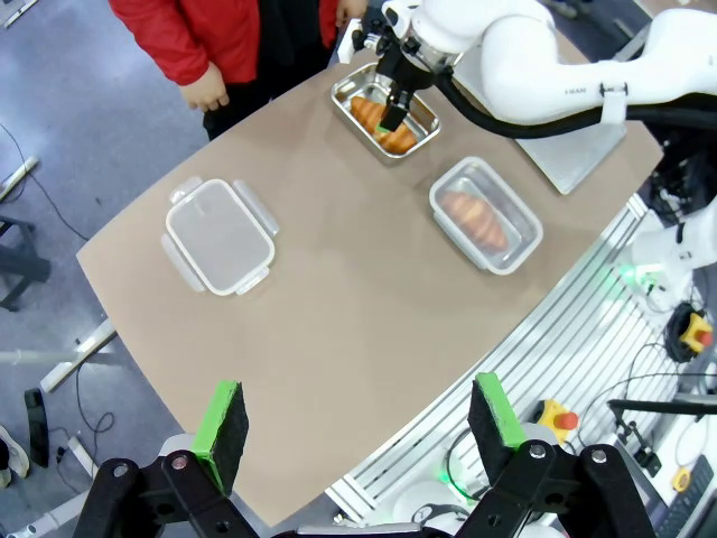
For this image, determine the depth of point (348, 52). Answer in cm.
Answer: 51.6 cm
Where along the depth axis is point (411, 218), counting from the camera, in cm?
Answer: 68.8 cm
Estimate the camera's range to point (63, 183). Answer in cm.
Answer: 148.0 cm
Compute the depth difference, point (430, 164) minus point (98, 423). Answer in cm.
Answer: -62.8 cm
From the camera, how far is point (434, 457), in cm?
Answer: 75.2 cm
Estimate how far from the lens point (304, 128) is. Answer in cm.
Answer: 70.0 cm
